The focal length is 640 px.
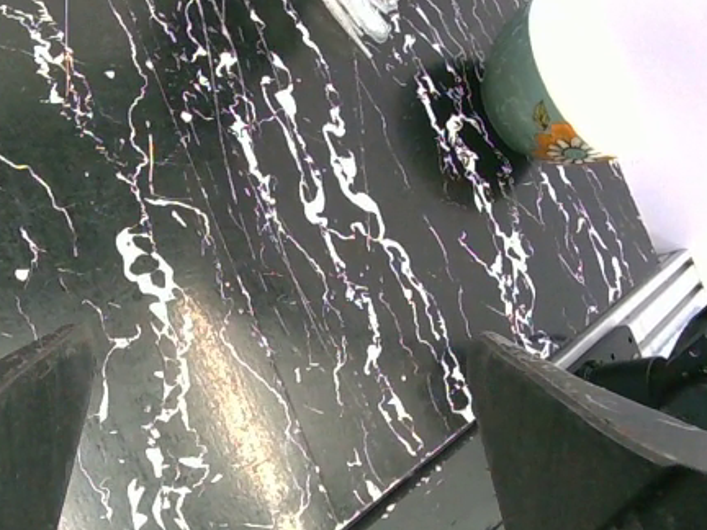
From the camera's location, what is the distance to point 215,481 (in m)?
0.325

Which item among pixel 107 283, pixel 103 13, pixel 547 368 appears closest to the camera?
pixel 547 368

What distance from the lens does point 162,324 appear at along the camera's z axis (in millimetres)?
327

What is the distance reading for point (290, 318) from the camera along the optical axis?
382 mm

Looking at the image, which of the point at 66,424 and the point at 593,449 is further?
the point at 66,424

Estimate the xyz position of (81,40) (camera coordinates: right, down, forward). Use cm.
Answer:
(-15.0, -12.4, 33.5)

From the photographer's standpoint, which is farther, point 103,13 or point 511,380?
point 103,13

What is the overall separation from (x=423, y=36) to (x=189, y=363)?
0.356 meters

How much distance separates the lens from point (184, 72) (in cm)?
37.5

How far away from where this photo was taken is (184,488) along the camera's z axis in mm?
313

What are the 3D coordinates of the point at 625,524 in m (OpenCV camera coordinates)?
(0.035, 0.034, 0.087)

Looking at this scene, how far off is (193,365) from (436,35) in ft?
1.221

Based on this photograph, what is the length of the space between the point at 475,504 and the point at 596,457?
0.377 m

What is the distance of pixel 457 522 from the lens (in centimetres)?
42.7

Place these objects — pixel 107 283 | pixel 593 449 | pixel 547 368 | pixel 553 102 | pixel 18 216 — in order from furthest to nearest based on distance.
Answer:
pixel 553 102 > pixel 107 283 > pixel 18 216 > pixel 547 368 > pixel 593 449

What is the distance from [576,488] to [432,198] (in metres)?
0.408

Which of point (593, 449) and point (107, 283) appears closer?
point (593, 449)

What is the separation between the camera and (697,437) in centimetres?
9.3

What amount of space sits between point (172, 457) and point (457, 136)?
13.85 inches

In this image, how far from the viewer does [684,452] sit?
84 mm

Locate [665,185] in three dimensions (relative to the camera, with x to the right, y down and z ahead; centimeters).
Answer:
(35.9, -9.2, 77.3)

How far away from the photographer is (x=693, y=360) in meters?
0.460

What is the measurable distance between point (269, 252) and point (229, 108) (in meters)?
0.094
